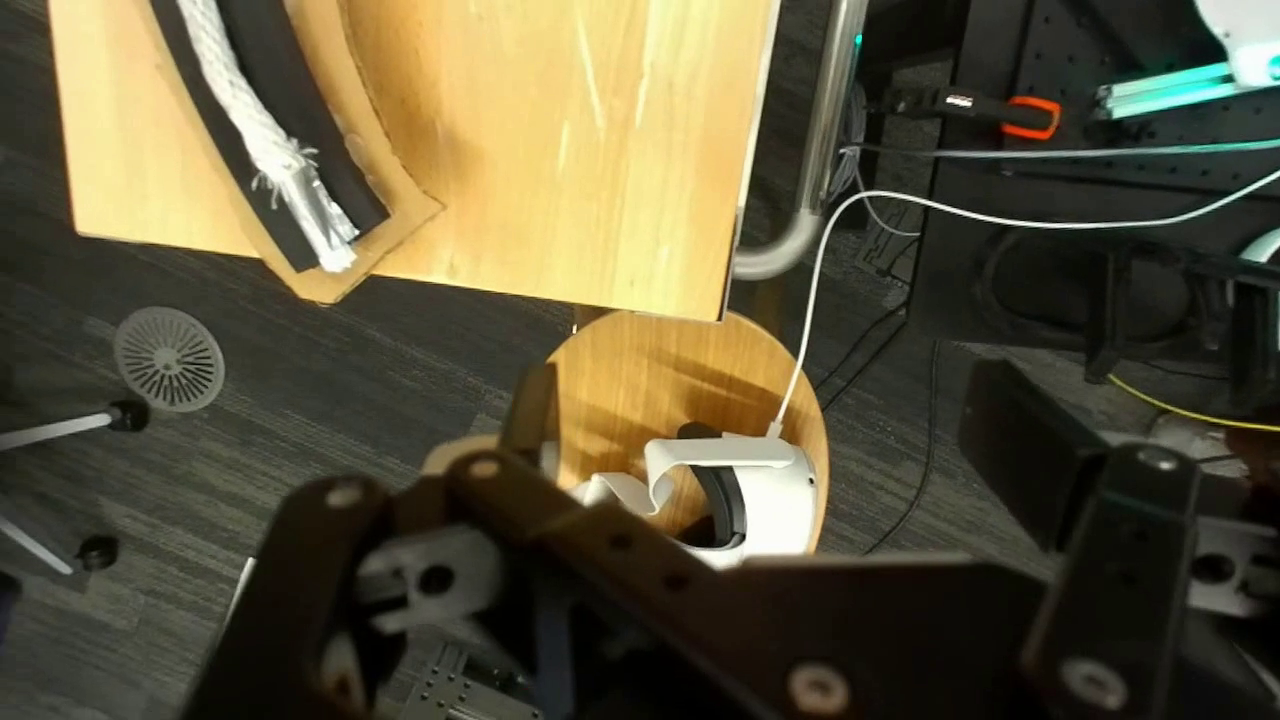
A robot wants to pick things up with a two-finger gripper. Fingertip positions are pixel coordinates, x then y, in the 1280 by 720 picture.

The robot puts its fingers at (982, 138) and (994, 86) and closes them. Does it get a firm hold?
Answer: Yes

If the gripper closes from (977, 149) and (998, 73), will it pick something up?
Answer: Yes

